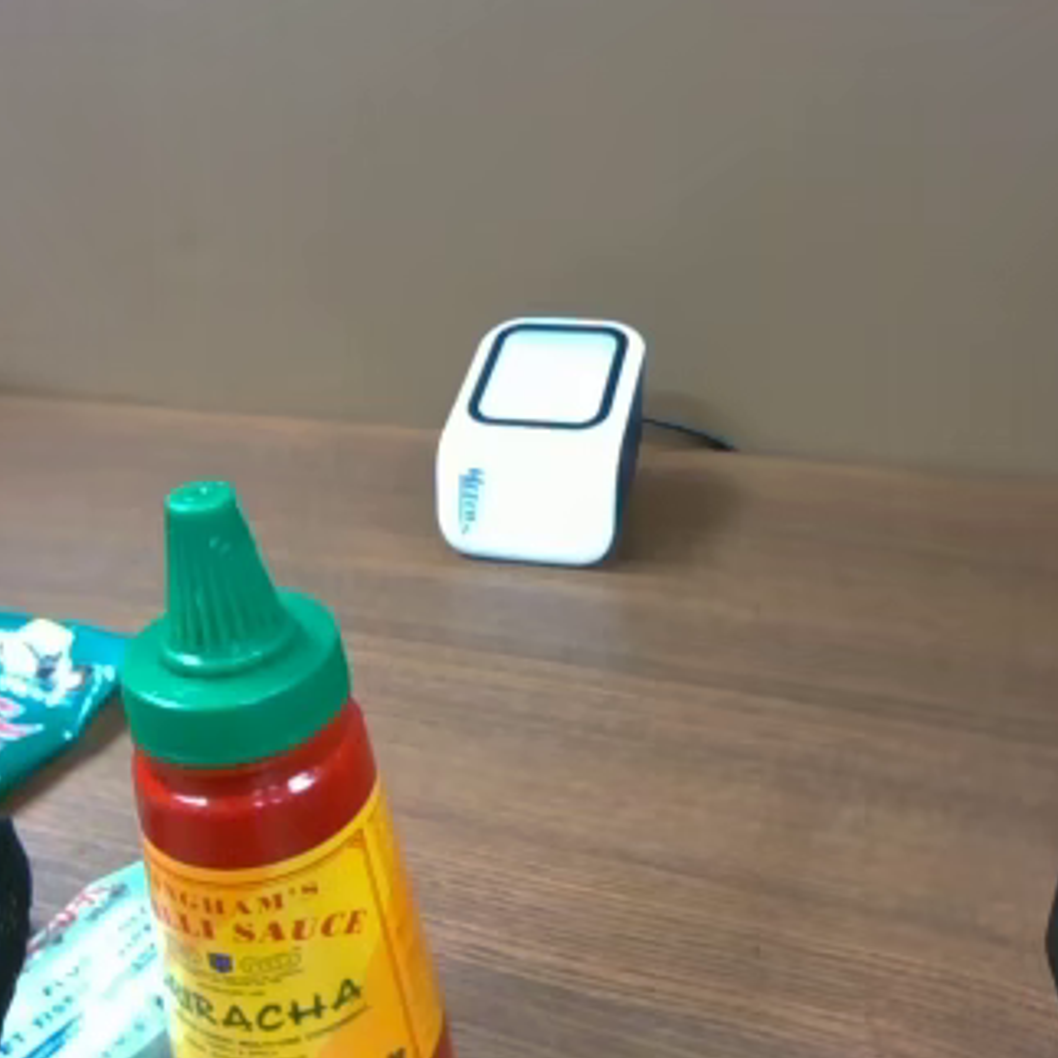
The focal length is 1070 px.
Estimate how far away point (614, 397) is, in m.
0.53
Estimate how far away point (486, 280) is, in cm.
64.5
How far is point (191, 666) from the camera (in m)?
0.18
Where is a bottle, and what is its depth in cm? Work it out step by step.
Position in the image: (299, 958)
Edge pixels: (137, 807), (374, 776)
Size in the image = √((374 − 137)² + (807 − 776)²) = 239 px
Actual size ≈ 4.3 cm
Distance from the camera = focal length × actual size / size in the image = 1070 × 4.3 / 239 = 19.3 cm
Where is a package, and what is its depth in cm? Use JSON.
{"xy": [86, 1000], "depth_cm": 26.1}
